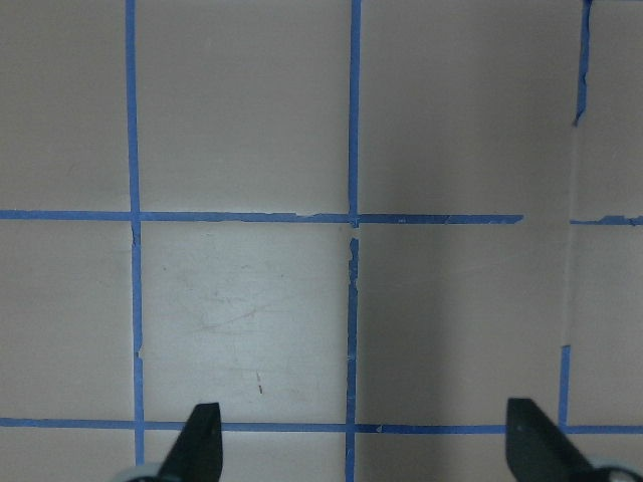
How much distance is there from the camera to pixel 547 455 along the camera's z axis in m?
0.121

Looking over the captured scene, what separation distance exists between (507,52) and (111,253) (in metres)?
0.473

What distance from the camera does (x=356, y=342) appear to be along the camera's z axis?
52.4cm

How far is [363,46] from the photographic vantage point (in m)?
0.486

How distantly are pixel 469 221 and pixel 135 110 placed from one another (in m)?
0.375

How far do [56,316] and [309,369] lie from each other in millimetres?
287

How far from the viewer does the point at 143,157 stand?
0.501 metres

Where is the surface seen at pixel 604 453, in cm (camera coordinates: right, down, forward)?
(31.6, 24.6, 53.8)

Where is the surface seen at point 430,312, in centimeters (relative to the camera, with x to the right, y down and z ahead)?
(11.1, 8.0, 52.0)

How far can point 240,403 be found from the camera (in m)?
0.532

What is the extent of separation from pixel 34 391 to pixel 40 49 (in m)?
0.374

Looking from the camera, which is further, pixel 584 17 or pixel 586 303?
pixel 586 303

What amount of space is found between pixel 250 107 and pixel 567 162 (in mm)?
341

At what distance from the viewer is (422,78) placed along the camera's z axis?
1.609 ft

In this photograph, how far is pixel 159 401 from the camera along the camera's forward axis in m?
0.531

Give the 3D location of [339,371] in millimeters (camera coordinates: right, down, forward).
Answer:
(11, 147, 527)

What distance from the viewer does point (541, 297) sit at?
0.518m

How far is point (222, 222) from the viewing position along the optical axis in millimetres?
509

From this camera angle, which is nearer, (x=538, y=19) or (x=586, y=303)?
(x=538, y=19)

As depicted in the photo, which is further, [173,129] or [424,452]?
[424,452]

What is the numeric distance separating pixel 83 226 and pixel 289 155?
237 mm
